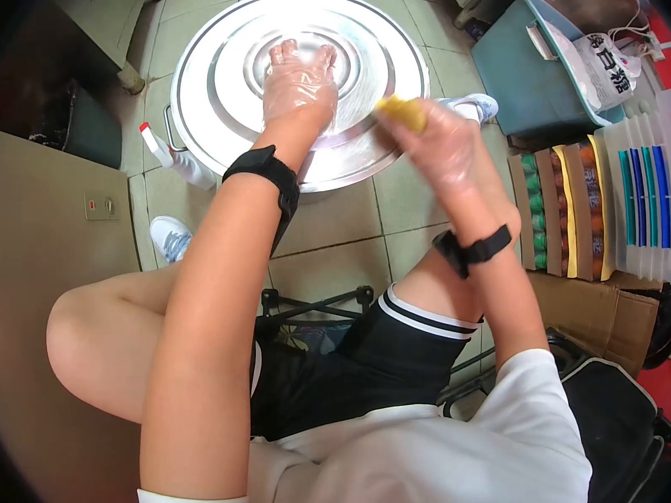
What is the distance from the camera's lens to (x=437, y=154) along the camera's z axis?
251 millimetres

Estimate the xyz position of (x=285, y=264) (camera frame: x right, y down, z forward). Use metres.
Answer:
(-0.123, 0.031, 0.621)

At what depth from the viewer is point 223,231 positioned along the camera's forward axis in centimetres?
15.1

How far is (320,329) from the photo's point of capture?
0.443 m

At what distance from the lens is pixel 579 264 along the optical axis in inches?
20.31

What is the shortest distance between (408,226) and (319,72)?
1.648ft

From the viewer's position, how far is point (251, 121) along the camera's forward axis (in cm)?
25.9

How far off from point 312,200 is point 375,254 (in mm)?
208

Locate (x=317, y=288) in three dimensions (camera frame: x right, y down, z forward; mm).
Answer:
(-44, 92, 632)

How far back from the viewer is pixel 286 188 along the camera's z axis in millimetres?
196

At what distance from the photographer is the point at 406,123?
0.247 metres

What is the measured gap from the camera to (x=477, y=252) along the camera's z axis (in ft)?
0.885

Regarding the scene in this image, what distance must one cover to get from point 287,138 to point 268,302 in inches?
18.70

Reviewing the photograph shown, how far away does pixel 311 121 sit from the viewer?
228 millimetres

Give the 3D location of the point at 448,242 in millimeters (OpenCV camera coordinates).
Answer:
(148, -11, 317)

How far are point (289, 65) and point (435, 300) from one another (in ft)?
1.198
